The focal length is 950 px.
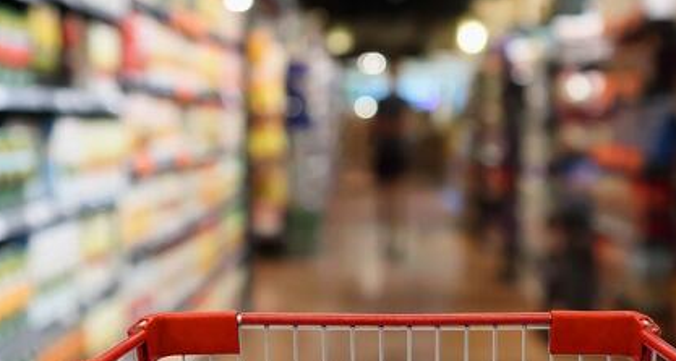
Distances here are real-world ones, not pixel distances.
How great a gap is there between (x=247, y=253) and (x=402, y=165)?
15.5 feet

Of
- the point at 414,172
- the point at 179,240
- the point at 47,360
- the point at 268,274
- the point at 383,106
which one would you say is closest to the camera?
the point at 47,360

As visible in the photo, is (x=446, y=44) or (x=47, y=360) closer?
(x=47, y=360)

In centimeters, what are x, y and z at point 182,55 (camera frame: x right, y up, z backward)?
(-87, 70, -542)

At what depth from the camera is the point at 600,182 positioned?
495cm

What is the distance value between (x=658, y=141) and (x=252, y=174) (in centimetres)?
592

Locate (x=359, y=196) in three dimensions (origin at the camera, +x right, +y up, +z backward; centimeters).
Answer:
(41, -31, -1825)

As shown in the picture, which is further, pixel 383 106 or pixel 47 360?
pixel 383 106

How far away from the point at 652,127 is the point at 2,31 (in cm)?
256

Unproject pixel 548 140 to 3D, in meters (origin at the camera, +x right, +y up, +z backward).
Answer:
(1.49, 0.29, -6.69)

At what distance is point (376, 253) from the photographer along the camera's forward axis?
10.2 meters

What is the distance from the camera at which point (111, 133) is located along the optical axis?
3.93m

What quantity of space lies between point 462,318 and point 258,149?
7954 millimetres

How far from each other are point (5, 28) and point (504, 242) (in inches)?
263

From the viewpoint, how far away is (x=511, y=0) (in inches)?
409

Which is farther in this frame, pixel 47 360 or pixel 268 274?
pixel 268 274

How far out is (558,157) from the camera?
629 centimetres

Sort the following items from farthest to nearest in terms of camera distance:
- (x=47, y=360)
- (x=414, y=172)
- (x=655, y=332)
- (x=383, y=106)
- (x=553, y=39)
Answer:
(x=414, y=172), (x=383, y=106), (x=553, y=39), (x=47, y=360), (x=655, y=332)

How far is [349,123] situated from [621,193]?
993 inches

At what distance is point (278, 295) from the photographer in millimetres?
7746

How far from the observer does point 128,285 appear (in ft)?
13.6

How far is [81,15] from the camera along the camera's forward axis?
3.73 metres

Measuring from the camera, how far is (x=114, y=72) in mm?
4019
